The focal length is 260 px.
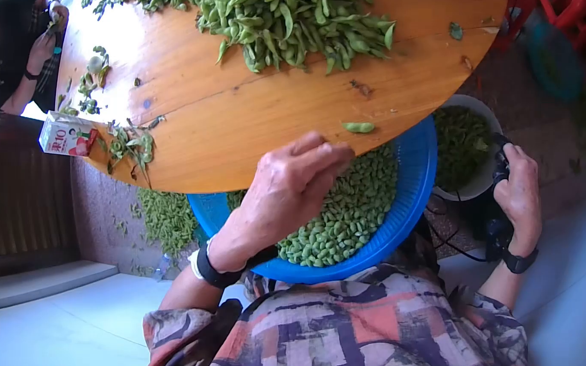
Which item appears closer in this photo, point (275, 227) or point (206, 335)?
point (275, 227)

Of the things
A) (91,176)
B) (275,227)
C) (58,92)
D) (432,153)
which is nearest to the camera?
(275,227)

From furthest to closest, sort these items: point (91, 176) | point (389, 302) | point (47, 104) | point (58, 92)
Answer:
point (91, 176) → point (47, 104) → point (58, 92) → point (389, 302)

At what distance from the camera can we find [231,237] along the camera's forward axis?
0.256 meters

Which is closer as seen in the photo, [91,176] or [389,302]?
[389,302]

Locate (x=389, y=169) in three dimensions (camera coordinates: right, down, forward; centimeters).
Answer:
(17.5, -2.1, 45.5)

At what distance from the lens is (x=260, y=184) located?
0.787 ft

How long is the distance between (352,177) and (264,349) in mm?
305

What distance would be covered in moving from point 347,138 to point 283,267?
9.17 inches

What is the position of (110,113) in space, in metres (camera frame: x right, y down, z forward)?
(-0.333, -0.115, 0.379)

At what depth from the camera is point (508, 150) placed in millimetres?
277

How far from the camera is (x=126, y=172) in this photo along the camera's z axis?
370mm

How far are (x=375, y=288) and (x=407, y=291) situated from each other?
0.043 meters

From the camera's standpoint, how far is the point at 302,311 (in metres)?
0.276

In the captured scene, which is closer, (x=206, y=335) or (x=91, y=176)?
(x=206, y=335)

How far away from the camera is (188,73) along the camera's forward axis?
1.121 feet

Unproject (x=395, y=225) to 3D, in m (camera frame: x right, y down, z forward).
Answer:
(0.153, 0.066, 0.371)

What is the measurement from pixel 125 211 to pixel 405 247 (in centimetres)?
140.7

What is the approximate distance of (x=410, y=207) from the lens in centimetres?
35.6

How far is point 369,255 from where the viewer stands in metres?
0.367

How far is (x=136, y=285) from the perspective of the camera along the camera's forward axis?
1139 millimetres

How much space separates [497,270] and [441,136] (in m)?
0.544

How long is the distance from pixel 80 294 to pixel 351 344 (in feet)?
4.312
